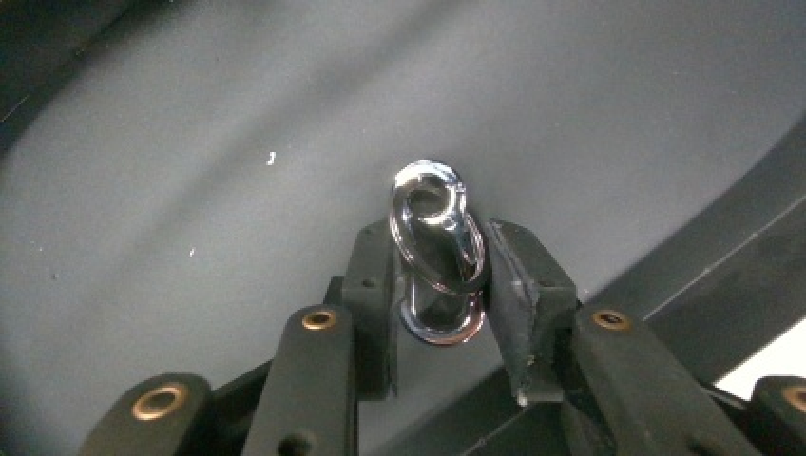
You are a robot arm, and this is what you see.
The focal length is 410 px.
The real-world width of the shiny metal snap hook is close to 18 mm.
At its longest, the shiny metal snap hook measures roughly 45 mm.
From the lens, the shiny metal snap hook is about 91 mm away.
